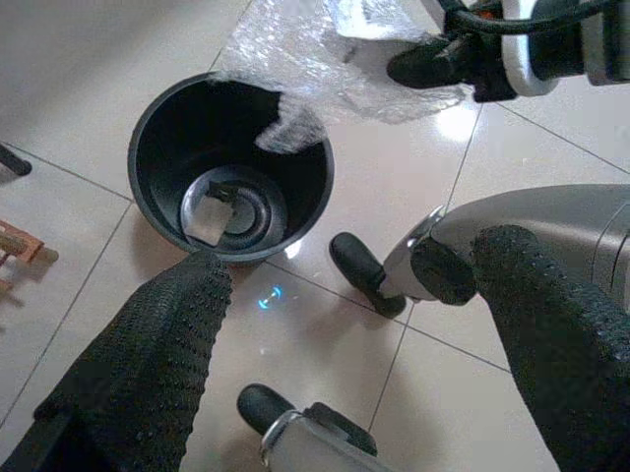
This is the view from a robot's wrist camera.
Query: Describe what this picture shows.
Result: Seen from above, robot grippers surround a black bin on a shiny tiled floor, with one of them holding clear crinkled plastic near the bin's rim.
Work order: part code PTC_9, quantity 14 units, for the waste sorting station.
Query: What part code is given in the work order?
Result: PTC_9
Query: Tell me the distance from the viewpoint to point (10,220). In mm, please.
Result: 625 mm
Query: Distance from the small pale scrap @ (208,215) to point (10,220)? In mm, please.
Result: 304 mm
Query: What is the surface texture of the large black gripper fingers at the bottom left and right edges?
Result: Bumpy, with small raised dots
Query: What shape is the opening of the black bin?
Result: The opening of the bin is round.
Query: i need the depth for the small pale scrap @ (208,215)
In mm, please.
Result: 680 mm
